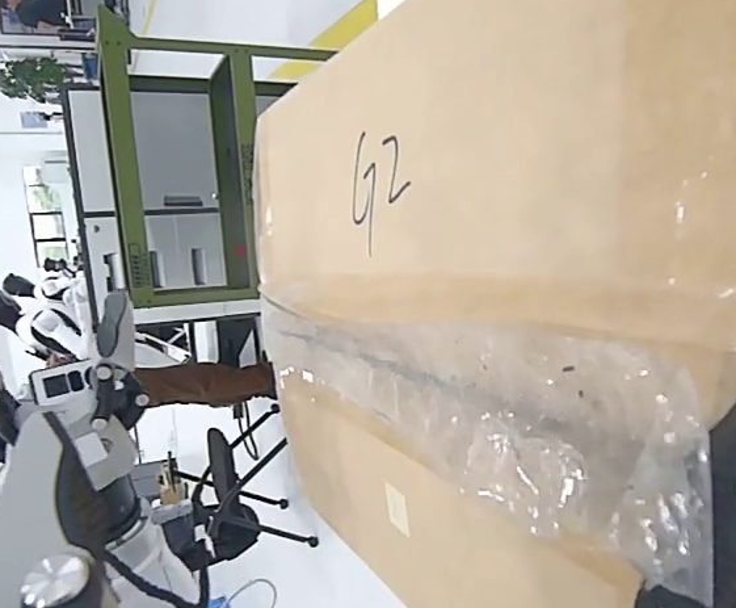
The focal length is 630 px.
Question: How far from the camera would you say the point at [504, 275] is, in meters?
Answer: approximately 0.157 metres

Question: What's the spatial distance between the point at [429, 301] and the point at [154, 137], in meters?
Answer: approximately 1.881 metres

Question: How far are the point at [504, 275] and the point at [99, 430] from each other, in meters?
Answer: approximately 0.326 metres

